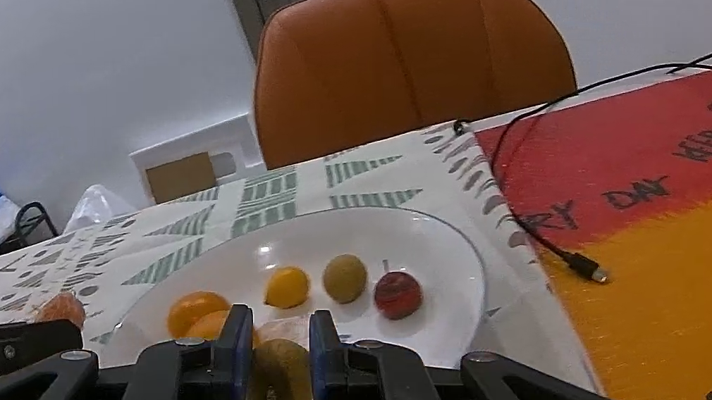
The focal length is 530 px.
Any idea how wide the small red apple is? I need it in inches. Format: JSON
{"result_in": 1.0}

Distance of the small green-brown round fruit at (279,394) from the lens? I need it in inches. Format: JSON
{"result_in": 4.6}

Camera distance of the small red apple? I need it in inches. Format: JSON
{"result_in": 10.3}

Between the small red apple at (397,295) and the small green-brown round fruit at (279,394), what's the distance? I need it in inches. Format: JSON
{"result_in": 6.1}

